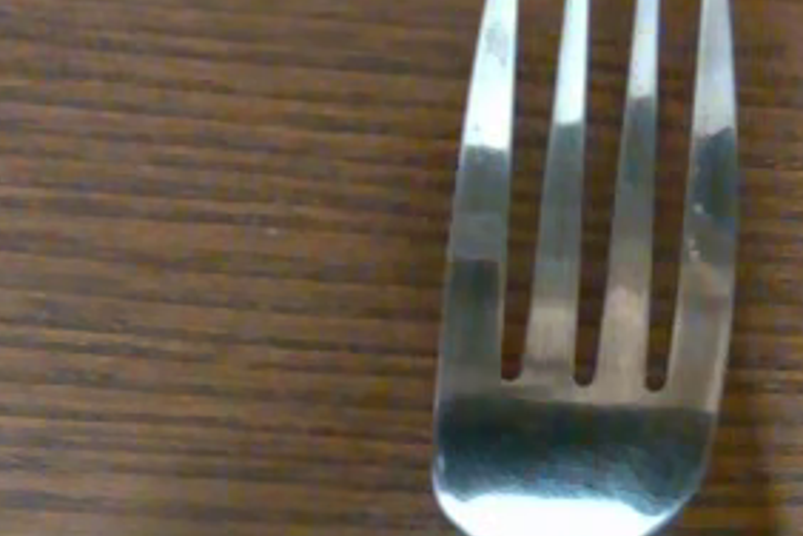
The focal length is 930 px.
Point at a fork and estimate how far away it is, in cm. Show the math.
Position in the image: (570, 463)
Edges: (435, 416), (710, 441)
Size in the image = sqrt((710 - 435)^2 + (441 - 416)^2) = 276 px
Actual size: about 2.5 cm
Depth = focal length * actual size / size in the image = 930 * 2.5 / 276 = 8.4 cm
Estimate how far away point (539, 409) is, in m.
0.08
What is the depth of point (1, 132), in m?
0.09
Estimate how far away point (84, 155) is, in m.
0.09
